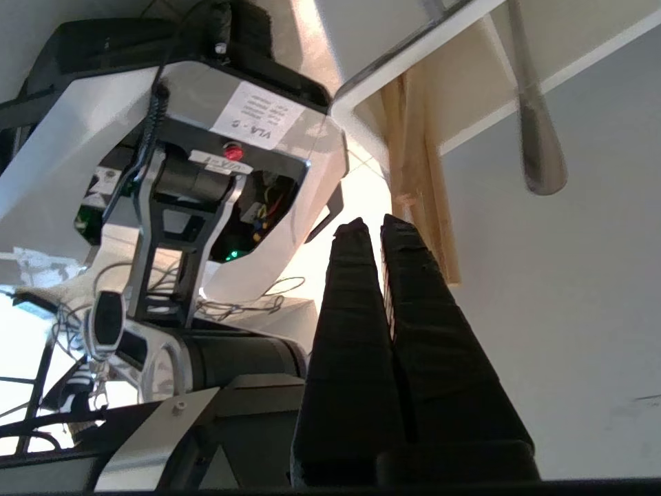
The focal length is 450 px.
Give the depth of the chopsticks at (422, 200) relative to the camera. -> Maybe 9.2 inches.
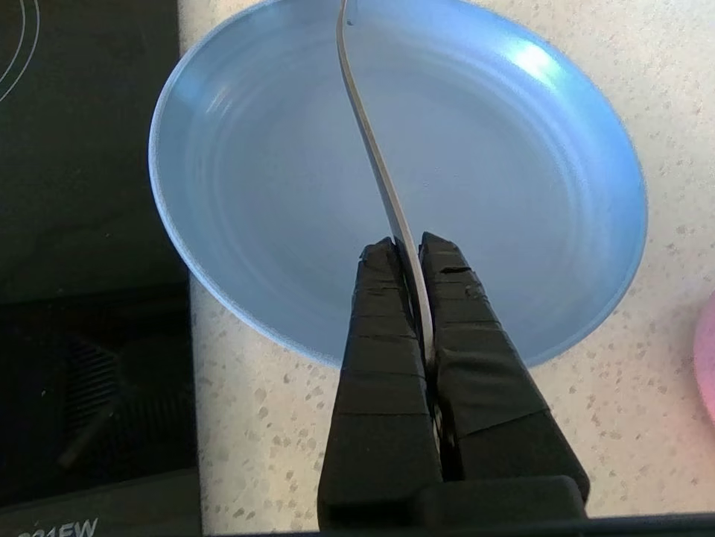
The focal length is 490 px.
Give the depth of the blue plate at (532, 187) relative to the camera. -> Maybe 8.6 inches.
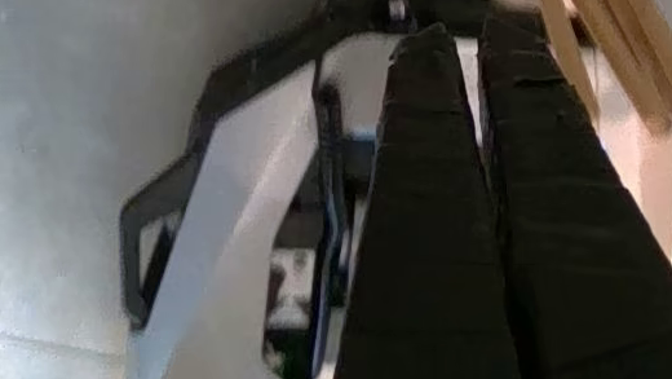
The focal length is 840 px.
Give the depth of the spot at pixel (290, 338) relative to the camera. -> Maybe 35.9 inches.
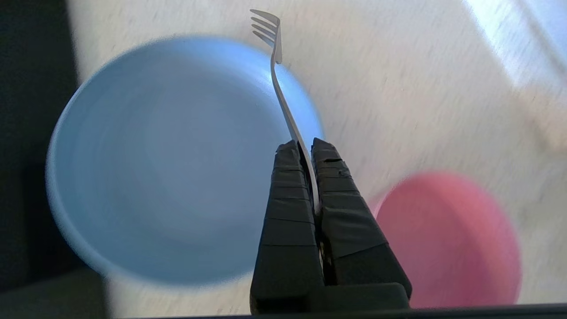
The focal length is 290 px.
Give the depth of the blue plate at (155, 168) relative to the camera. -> Maybe 9.1 inches.
